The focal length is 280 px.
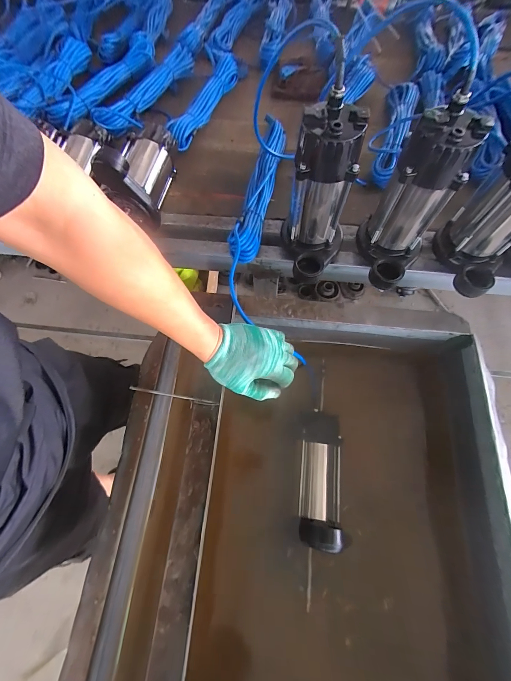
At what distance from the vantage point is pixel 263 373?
0.404 meters

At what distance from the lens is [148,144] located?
607mm

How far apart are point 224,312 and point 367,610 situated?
1.906 ft

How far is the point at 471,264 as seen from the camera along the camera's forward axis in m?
0.521

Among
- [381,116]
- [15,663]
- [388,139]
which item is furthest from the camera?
[15,663]

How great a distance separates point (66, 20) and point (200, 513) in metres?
1.652

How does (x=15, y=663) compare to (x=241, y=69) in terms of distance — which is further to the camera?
(x=15, y=663)

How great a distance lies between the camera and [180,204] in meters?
0.648

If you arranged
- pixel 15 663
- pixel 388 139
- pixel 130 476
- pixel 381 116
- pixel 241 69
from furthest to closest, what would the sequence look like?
pixel 15 663, pixel 241 69, pixel 381 116, pixel 388 139, pixel 130 476

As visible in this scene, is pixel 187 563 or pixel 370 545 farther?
pixel 370 545

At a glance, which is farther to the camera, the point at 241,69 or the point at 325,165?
the point at 241,69

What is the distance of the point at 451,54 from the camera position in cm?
74.0

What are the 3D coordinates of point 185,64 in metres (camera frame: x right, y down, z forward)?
(-0.197, -0.781, 0.800)

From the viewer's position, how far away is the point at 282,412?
0.681 m

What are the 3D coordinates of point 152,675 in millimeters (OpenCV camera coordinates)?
(-122, 399, 337)

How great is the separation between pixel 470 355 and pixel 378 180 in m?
0.402

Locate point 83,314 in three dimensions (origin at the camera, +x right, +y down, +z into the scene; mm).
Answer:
(-942, -145, 1556)

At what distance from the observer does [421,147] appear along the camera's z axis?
384 millimetres

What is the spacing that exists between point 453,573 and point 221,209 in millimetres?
793

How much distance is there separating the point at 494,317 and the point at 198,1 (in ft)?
5.560

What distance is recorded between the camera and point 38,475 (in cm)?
35.9

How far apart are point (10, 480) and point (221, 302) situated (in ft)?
1.257

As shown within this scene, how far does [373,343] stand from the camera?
58.8cm
